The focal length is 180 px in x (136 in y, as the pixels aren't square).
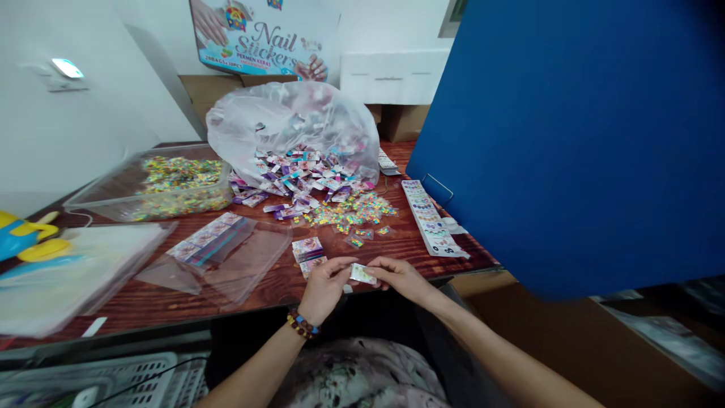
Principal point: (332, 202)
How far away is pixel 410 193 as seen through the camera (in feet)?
1.90

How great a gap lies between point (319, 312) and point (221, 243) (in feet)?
1.07

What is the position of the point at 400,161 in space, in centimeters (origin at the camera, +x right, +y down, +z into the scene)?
(32.2, -25.7, 84.8)

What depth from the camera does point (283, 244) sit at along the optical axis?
1.459ft

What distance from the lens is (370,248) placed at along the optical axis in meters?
0.44

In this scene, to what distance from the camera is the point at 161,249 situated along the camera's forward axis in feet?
1.41

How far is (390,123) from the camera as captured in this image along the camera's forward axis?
989 mm

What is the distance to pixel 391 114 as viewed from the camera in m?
0.94

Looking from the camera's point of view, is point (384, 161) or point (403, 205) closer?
point (403, 205)

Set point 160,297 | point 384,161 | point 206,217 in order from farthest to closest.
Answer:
point 384,161, point 206,217, point 160,297

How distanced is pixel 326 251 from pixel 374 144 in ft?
1.65

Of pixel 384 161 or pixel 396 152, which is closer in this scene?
pixel 384 161

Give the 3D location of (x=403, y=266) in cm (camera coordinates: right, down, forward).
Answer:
(12.0, 14.3, 30.1)

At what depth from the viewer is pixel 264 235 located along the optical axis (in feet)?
1.55

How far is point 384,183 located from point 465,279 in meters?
0.44

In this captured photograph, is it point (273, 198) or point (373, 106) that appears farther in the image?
point (373, 106)

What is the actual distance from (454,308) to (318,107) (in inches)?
33.12

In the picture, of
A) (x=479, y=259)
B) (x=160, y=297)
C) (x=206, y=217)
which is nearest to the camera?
(x=160, y=297)

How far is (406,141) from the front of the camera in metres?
1.07

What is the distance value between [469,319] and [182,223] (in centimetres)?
69.1

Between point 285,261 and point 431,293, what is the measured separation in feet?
0.96

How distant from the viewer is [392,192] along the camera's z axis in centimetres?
63.7

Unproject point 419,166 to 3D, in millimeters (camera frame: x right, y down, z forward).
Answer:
(305, -169, 623)
